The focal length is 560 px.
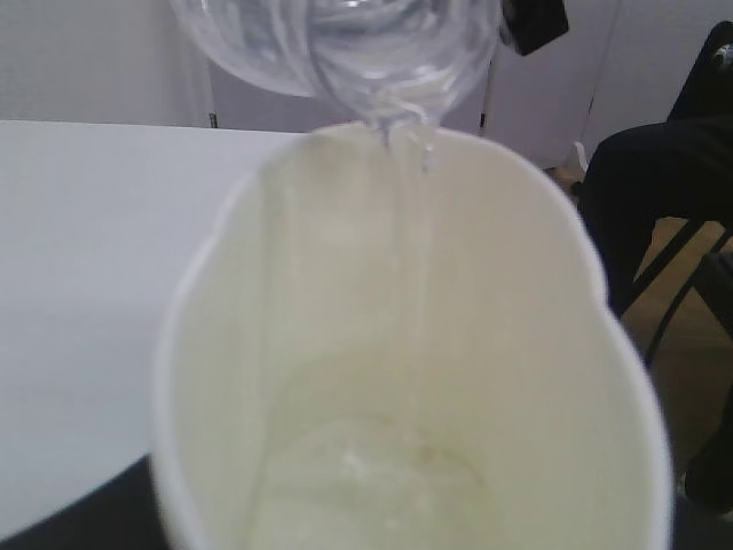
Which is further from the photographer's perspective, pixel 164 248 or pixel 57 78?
pixel 57 78

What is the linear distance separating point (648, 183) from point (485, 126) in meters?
0.826

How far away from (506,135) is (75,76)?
1294 mm

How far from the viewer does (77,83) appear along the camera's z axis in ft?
3.068

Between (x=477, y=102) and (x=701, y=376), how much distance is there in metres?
0.942

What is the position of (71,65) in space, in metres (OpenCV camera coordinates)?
(-0.475, -0.307, 0.917)

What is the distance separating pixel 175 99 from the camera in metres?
1.304

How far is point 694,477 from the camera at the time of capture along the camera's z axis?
0.985m

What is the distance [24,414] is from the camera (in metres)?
0.260

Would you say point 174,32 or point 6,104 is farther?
point 174,32

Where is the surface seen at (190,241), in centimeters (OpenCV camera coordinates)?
(-11.7, -1.0, 37.6)

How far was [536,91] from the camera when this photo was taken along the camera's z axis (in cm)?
175.4

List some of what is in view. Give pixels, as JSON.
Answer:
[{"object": "cup", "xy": [402, 378]}]

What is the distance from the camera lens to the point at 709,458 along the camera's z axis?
952mm

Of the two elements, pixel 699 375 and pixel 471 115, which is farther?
pixel 471 115

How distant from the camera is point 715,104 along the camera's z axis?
1.035 metres

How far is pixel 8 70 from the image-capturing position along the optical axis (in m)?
0.785

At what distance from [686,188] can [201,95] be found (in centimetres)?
111.5
